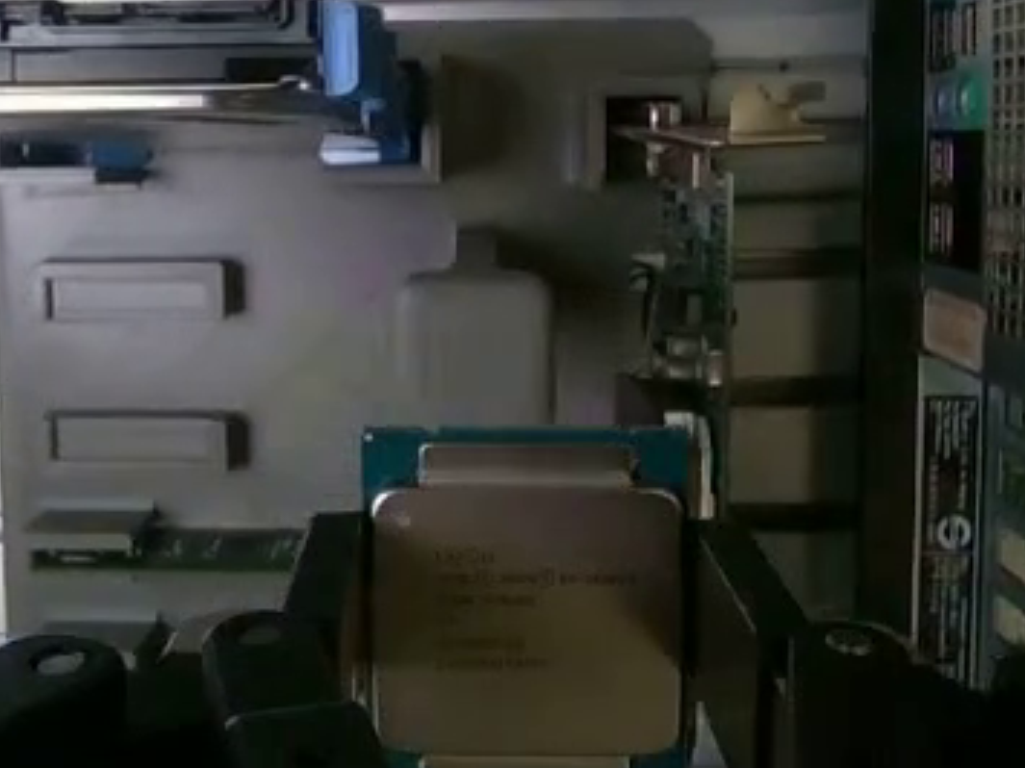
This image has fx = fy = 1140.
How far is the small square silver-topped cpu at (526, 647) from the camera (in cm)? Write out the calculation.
Actual size ≈ 3.4 cm
Endpoints: (526, 486), (526, 755)
Size in the image = 755 - 486 = 269 px
Depth = focal length × actual size / size in the image = 1140 × 3.4 / 269 = 14.4 cm
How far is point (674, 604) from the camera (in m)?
0.14
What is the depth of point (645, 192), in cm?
33.1
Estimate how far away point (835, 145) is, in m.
0.34
